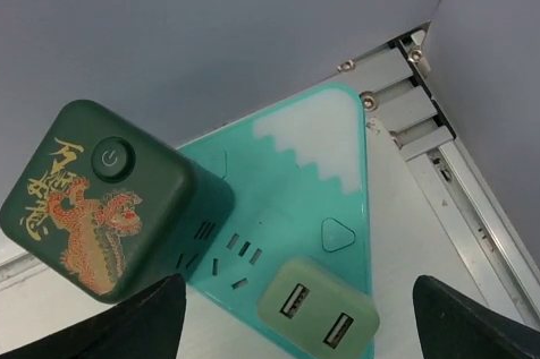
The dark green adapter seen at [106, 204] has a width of 80 mm.
